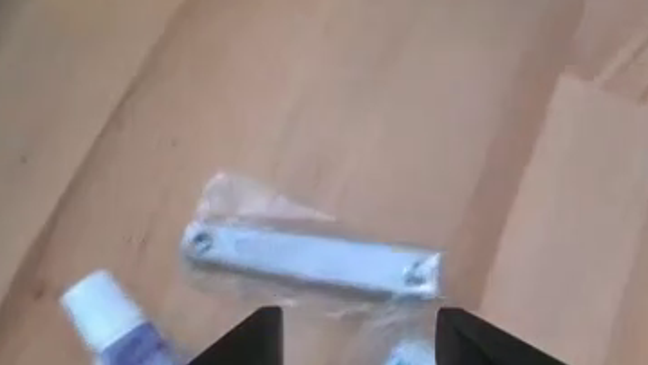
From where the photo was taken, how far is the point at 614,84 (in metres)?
0.23

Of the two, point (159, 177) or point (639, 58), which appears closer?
point (159, 177)

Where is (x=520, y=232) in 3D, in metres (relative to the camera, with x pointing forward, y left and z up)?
(0.202, -0.068, -0.017)

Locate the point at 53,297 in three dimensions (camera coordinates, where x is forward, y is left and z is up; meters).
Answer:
(0.177, 0.084, -0.036)

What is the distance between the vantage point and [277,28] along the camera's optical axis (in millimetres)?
219

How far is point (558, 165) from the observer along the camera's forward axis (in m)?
0.21

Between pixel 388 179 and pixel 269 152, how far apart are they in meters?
0.04

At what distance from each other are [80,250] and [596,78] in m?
0.20

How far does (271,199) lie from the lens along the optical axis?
0.20 metres

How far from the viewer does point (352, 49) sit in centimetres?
22.0

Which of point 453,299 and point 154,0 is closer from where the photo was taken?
point 453,299

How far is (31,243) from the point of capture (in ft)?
0.60

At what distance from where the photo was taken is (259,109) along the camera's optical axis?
20.7cm

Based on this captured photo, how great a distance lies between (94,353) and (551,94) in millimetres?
180

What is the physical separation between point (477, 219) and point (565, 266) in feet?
0.11

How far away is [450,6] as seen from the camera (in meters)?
0.23

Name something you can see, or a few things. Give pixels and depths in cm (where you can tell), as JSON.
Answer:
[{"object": "clear wrapper", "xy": [309, 259]}, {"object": "small white-capped tube", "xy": [116, 326], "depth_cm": 15.8}]

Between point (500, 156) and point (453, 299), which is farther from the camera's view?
point (500, 156)
